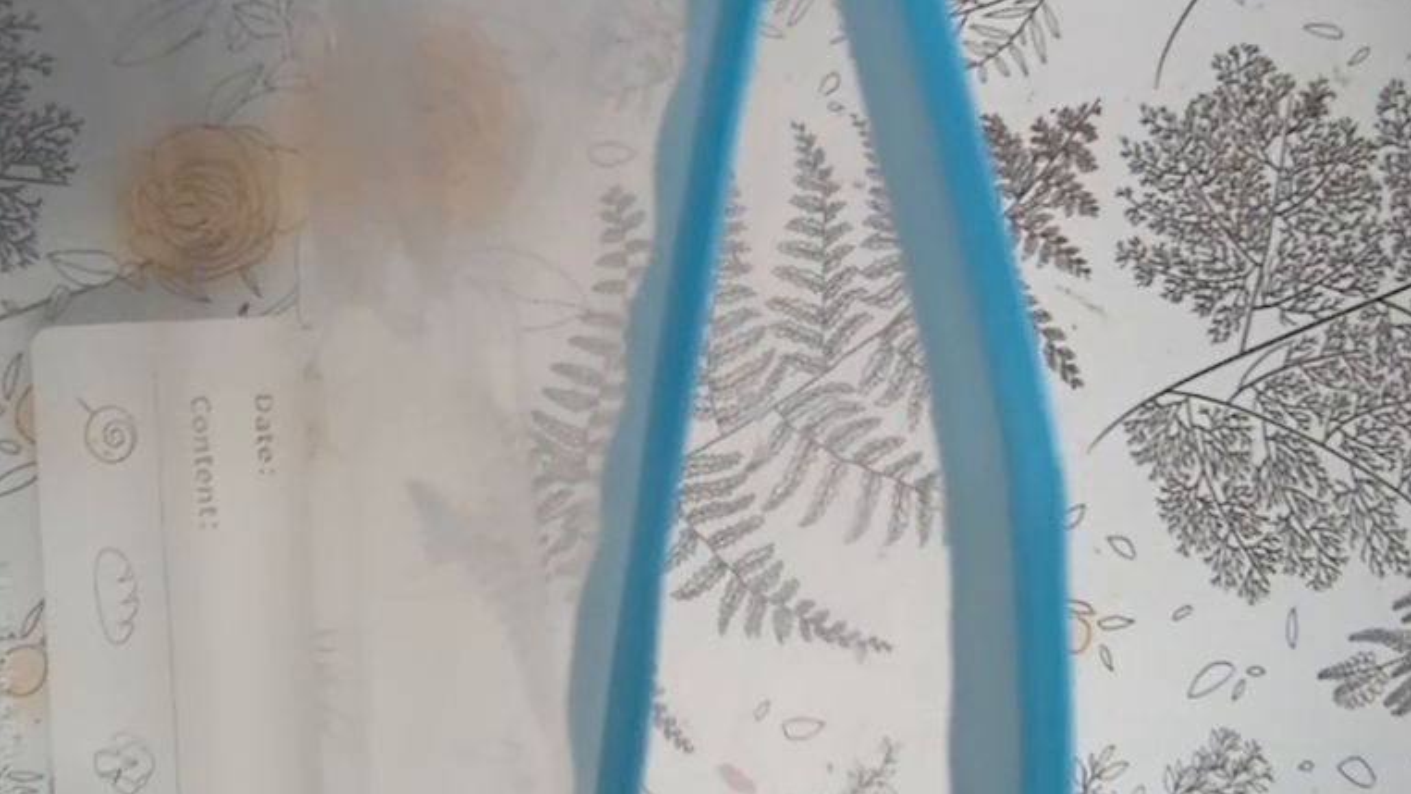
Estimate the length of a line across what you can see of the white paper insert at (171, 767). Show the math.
Real size ≈ 4.5 cm
Edges: (54, 773), (316, 761)
Apparent size = sqrt((316 - 54)^2 + (773 - 761)^2) = 262 px
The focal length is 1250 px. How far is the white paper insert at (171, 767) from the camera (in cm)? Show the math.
Depth = focal length * real size / apparent size = 1250 * 4.5 / 262 = 21.5 cm
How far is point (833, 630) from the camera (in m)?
0.239
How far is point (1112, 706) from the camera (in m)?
0.249
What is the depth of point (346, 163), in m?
0.219
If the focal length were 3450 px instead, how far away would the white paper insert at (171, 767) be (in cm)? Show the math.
Depth = focal length * real size / apparent size = 3450 * 4.5 / 262 = 59.3 cm
